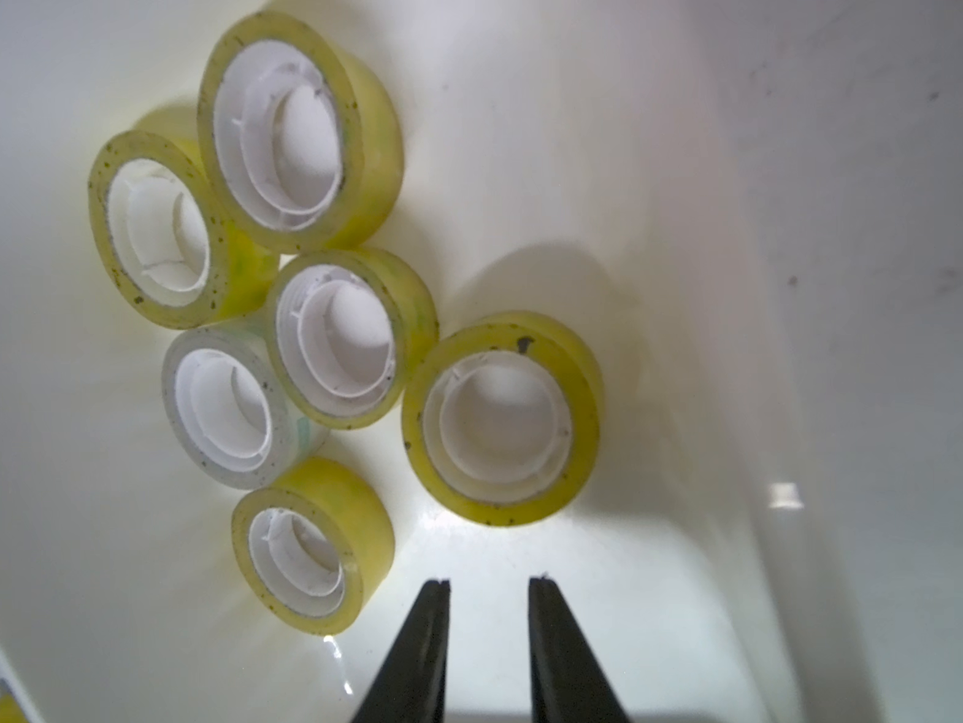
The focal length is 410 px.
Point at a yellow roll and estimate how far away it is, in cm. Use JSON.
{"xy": [341, 538], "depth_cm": 11.6}
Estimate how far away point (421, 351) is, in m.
0.101
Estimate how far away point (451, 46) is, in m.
0.093
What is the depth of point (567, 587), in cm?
11.9
